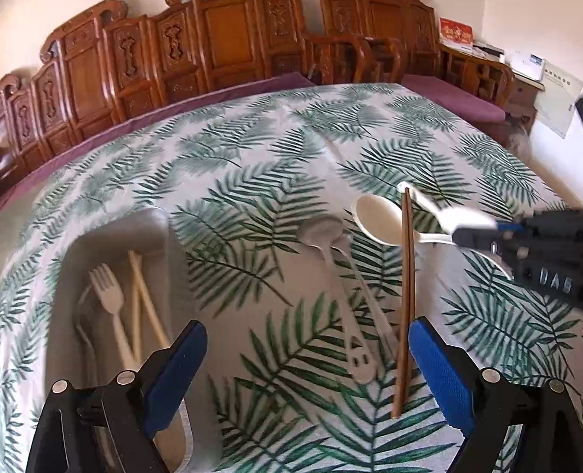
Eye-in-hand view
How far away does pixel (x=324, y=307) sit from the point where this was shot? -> about 7.8 inches
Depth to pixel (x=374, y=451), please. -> about 4.7 inches
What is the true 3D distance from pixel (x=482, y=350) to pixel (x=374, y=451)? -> about 4.4 inches
